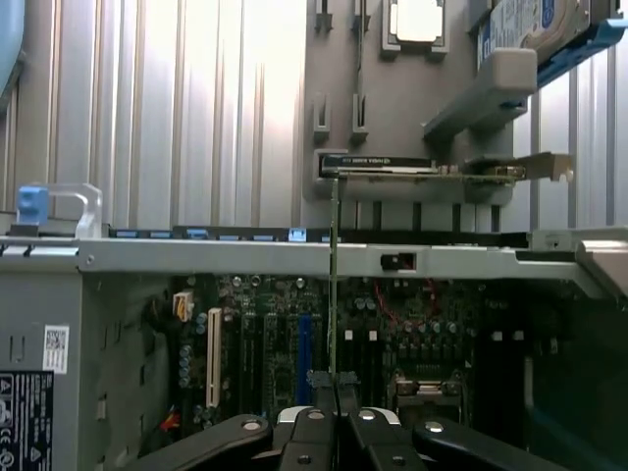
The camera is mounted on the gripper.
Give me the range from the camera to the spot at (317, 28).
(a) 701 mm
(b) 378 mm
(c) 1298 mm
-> b
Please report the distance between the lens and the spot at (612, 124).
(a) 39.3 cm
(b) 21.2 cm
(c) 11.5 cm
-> a
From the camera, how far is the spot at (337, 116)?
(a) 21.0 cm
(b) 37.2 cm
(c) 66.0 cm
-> b
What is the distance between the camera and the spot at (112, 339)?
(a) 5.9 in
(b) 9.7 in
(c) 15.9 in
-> b
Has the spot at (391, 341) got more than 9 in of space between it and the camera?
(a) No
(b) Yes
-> b
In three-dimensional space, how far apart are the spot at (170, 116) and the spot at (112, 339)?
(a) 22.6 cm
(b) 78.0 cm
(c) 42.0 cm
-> a
